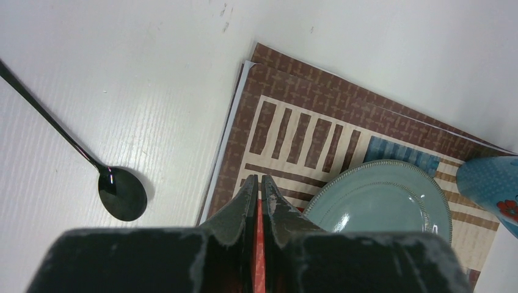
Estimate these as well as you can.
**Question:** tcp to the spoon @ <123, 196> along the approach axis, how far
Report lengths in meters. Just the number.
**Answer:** 0.039

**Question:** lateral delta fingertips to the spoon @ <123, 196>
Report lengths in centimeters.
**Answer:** 12.7 left

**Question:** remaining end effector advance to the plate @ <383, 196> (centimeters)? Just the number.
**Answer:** 7.3

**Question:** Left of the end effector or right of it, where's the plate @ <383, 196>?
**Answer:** right

